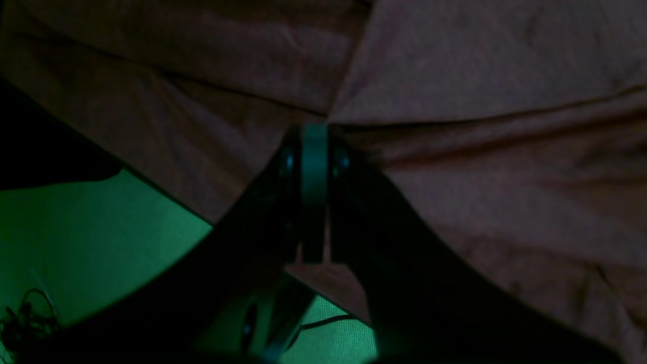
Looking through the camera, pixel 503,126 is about 0.148 meters away.
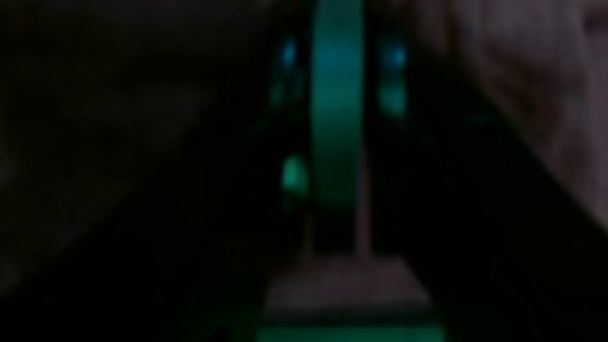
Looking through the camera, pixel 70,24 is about 0.115 meters away.
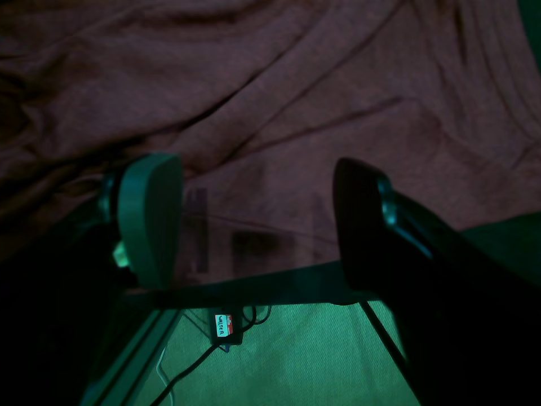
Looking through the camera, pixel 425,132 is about 0.177 meters away.
